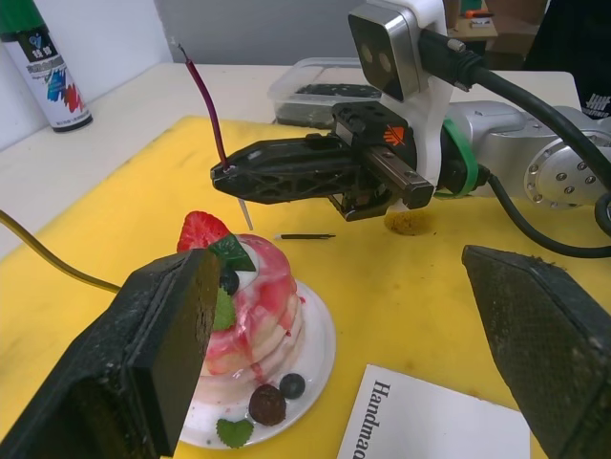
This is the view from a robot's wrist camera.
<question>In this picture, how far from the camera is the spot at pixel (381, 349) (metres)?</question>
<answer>0.240m</answer>
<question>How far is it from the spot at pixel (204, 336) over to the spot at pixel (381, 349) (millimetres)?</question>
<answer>176mm</answer>
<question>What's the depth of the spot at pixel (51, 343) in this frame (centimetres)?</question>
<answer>26.9cm</answer>
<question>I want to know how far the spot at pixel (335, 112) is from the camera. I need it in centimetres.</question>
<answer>21.0cm</answer>
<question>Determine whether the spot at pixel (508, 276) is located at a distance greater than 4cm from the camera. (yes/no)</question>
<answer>Yes</answer>
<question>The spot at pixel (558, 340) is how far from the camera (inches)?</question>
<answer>2.6in</answer>
